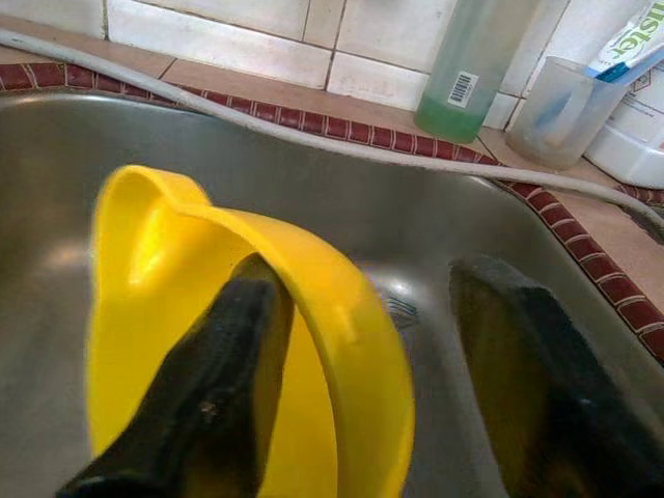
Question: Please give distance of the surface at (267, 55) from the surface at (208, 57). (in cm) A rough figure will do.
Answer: 5 centimeters.

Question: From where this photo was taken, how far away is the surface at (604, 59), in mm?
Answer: 355 millimeters.

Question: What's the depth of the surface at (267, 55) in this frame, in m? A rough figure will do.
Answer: 0.37 meters.

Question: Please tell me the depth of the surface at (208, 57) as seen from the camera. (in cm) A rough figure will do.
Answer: 37 centimeters.

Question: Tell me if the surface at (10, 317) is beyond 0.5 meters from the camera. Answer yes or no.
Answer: No.

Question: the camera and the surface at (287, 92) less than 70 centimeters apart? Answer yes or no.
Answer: Yes.

